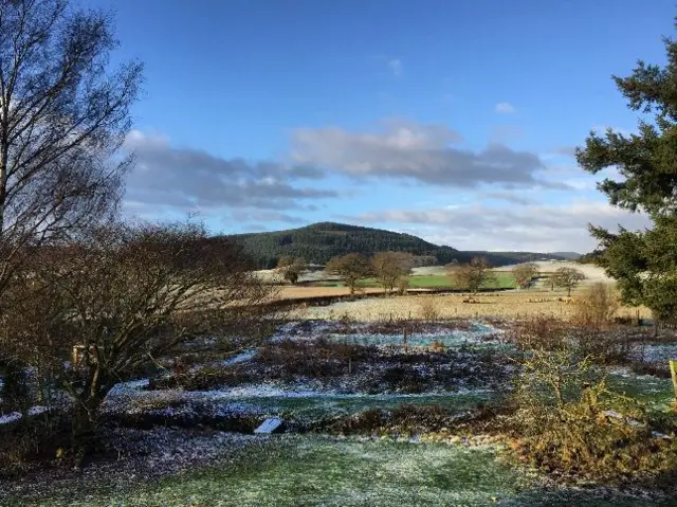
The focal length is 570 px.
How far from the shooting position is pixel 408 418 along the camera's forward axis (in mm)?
14383

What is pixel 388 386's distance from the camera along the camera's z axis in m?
19.4

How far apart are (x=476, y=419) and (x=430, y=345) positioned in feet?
43.4

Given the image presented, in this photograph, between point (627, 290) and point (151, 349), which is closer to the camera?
point (151, 349)

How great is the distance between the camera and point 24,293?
411 inches

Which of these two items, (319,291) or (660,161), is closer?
(660,161)

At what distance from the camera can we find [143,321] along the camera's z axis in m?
10.8

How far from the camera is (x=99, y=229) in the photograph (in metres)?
11.8

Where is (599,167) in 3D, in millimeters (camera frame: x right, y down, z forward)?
(8235, -2706, 18047)

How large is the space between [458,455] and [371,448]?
6.26 ft

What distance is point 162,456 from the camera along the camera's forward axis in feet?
37.8

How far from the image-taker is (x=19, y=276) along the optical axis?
422 inches

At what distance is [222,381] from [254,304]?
920 cm

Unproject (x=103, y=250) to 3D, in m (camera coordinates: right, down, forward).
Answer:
(-4.51, -0.06, 10.95)

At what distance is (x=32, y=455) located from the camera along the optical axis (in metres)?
10.9

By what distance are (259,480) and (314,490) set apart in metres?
1.19

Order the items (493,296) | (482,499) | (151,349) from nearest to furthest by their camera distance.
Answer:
(482,499) → (151,349) → (493,296)

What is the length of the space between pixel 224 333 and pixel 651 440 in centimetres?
845

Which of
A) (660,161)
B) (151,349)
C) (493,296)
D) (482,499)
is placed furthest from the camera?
(493,296)

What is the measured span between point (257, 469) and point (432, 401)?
708 cm

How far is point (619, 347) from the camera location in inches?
993

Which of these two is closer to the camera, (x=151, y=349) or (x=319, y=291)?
(x=151, y=349)

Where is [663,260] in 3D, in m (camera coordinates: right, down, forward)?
(9.13, 0.21, 16.05)
